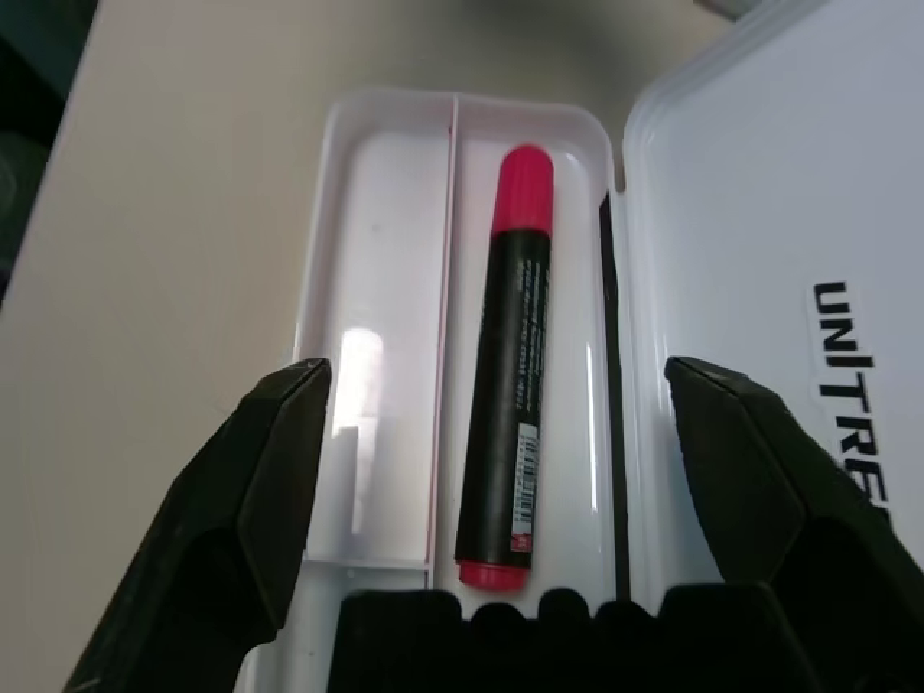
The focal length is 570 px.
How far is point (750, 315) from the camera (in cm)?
13.5
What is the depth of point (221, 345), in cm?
15.9
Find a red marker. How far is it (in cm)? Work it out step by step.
Location: (508, 363)
Endpoints: (490, 589), (530, 146)
Apparent size = sqrt((530 - 490)**2 + (589 - 146)**2) = 445 px
Real size ~ 12.5 cm
Distance = focal length * real size / apparent size = 570 * 12.5 / 445 = 16.0 cm
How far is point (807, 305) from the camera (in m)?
0.124
